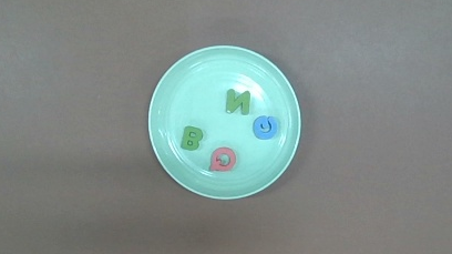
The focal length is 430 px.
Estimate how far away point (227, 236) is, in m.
0.613
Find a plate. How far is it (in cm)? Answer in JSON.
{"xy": [224, 110], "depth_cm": 57.5}
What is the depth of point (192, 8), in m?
0.554
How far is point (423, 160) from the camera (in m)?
0.583
